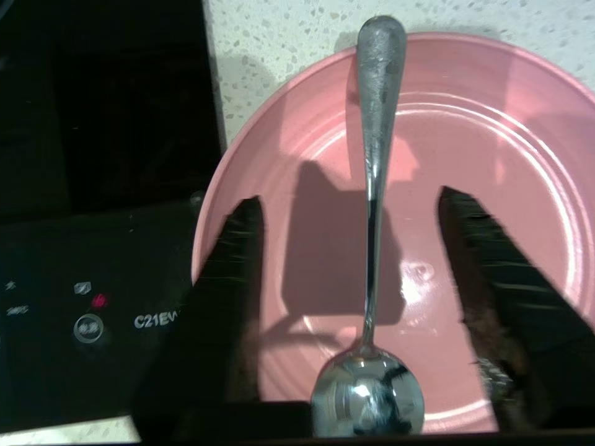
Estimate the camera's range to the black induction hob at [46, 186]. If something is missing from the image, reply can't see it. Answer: 18.6 cm
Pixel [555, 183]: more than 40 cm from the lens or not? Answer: no
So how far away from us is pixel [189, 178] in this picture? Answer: 18.6 cm
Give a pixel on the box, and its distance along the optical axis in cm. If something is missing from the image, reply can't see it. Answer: can't see it
